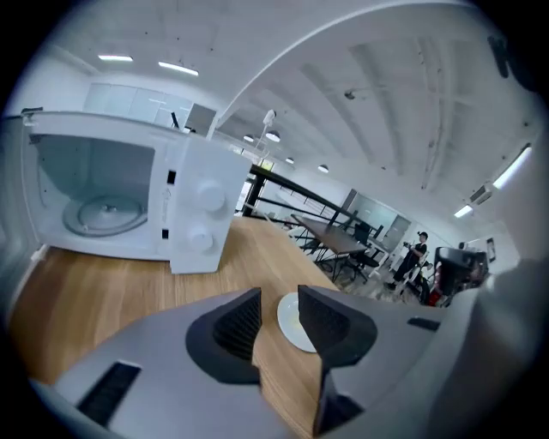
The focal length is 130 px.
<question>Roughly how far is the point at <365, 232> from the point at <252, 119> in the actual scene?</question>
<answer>21 ft.</answer>
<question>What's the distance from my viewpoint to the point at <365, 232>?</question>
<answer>8 ft.</answer>
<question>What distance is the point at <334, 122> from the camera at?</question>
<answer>11 ft.</answer>
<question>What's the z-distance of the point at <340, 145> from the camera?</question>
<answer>15 ft.</answer>
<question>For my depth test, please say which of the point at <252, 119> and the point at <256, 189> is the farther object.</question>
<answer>The point at <252, 119>.</answer>
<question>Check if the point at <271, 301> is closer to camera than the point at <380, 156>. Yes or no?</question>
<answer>Yes.</answer>
